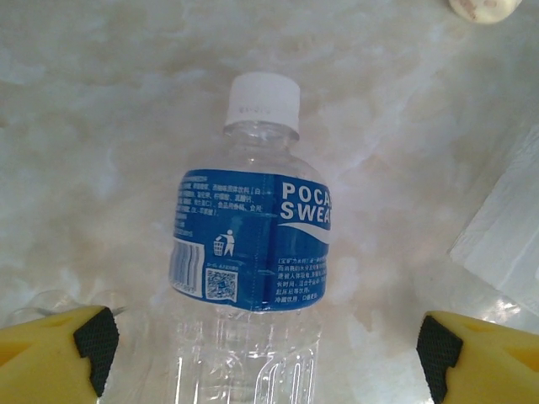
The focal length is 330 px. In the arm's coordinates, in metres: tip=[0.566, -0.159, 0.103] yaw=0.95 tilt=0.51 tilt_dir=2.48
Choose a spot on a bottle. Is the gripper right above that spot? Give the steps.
Bottle: pixel (248, 273)
Where the gripper would land: (265, 309)
Error right in the picture ~ -0.007 m
Error up in the picture ~ 0.013 m
Picture right, in the arm's axes = (cos(yaw), sin(yaw)) = (cos(0.95), sin(0.95)) = (0.582, 0.813)
Picture up, in the arm's axes = (-sin(yaw), cos(yaw)) = (-0.813, 0.582)
Move = error right * picture right + error up * picture up = -0.007 * (0.582, 0.813) + 0.013 * (-0.813, 0.582) = (-0.015, 0.002) m
New position = tip + move = (0.566, -0.159) + (-0.015, 0.002) = (0.551, -0.157) m
Distance to move = sqrt((-0.015)**2 + 0.002**2) = 0.015 m
Lined up (within 0.02 m)? 0.015 < 0.02, so yes
